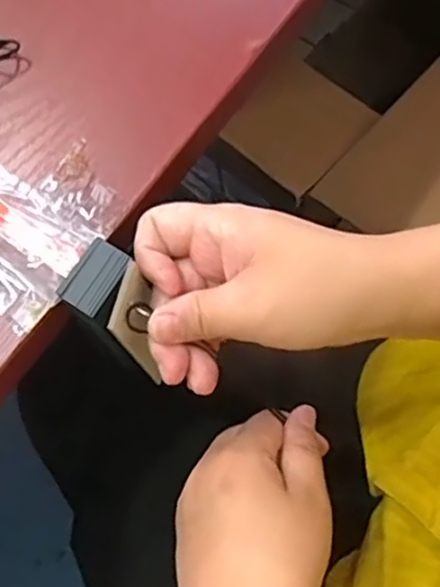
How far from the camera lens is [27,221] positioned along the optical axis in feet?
1.001

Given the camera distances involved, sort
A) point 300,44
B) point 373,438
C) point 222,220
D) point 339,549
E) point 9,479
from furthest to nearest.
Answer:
point 300,44 → point 9,479 → point 373,438 → point 339,549 → point 222,220

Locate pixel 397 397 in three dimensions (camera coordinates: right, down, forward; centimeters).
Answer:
(12.6, 7.4, 46.1)

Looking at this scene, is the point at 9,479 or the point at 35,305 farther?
the point at 9,479

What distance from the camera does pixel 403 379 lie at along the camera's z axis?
1.494 ft

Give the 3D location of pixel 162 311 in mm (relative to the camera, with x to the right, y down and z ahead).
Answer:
(-25, 8, 281)

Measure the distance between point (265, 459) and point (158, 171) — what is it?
0.147 m

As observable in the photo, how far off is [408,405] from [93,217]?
273 millimetres

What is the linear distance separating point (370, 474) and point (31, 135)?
1.043ft

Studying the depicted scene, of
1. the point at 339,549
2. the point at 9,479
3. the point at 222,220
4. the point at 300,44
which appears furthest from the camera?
the point at 300,44

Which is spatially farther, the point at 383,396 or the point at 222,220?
the point at 383,396

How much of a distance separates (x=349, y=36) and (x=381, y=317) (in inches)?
44.09

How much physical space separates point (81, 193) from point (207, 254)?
7.2cm

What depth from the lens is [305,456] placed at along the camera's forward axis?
32.4cm

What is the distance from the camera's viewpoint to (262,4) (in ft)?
1.400

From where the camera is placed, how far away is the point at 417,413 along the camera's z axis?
45.8 cm

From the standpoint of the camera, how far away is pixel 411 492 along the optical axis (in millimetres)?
388

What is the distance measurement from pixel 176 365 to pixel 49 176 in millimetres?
112

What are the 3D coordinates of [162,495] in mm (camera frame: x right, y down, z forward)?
(-41, 145, 466)

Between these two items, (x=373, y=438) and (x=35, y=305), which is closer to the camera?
(x=35, y=305)

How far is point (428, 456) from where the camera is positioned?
15.69 inches

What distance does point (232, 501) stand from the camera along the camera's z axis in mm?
295

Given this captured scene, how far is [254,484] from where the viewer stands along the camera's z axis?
0.976 ft
